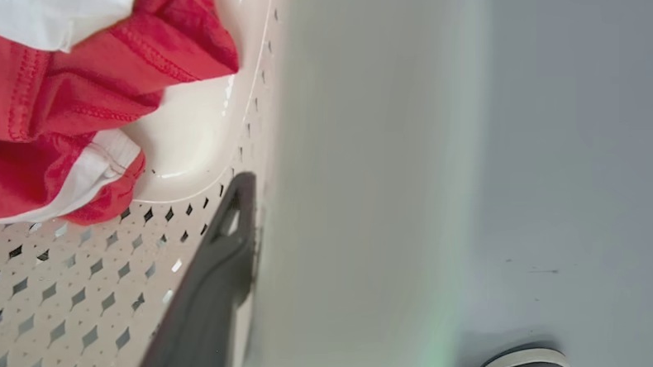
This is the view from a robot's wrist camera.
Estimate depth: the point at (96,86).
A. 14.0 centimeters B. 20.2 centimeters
A.
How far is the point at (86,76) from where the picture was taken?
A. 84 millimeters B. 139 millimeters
B.
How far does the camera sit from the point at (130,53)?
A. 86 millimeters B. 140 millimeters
B.
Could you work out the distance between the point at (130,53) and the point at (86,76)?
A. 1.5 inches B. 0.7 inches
B.
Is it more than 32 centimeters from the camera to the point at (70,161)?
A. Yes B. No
B.
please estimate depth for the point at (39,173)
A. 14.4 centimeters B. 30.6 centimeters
A.
